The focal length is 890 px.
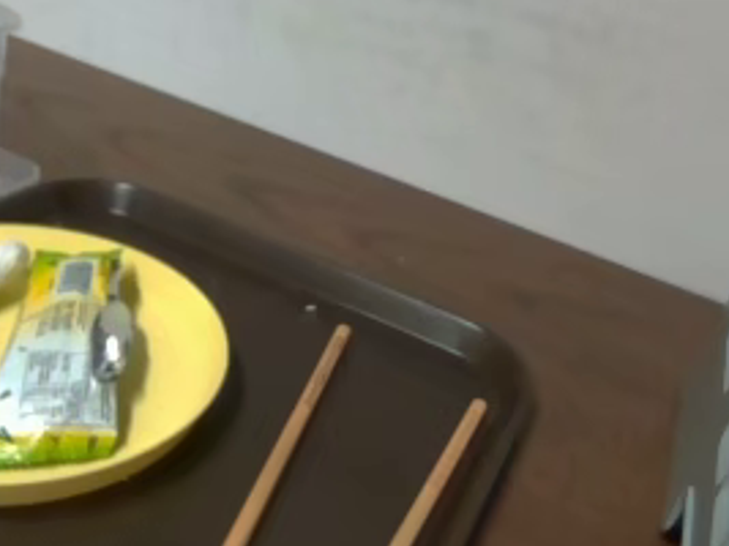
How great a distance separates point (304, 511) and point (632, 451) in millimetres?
176

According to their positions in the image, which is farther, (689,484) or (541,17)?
(541,17)

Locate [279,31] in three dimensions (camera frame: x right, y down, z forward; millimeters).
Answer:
(-63, -179, 658)

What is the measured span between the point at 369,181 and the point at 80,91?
239mm

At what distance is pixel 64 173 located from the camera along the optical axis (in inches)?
21.74

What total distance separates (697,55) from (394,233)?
0.709 ft

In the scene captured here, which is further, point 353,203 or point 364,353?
point 353,203

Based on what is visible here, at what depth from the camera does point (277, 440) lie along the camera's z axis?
14.54 inches

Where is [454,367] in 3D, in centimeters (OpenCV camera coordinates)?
(4.5, 4.8, 45.2)

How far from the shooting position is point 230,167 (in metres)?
0.613

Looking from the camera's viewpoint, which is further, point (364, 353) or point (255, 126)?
point (255, 126)

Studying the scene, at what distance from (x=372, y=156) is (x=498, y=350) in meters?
0.254

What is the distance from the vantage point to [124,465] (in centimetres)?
32.1

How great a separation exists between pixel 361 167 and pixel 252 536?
15.14 inches

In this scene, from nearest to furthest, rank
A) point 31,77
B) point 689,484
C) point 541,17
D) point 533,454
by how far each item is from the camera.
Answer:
point 689,484 → point 533,454 → point 541,17 → point 31,77

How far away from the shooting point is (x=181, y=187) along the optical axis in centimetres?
57.0

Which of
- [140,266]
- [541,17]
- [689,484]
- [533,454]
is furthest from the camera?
[541,17]

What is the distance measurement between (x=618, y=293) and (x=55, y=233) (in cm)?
34.8

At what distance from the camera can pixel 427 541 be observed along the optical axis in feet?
1.113

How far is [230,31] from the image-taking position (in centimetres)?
67.4

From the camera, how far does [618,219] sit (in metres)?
0.609

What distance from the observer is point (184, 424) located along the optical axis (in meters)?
0.351

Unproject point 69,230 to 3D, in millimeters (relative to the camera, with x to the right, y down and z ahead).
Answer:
(-165, -24, 489)
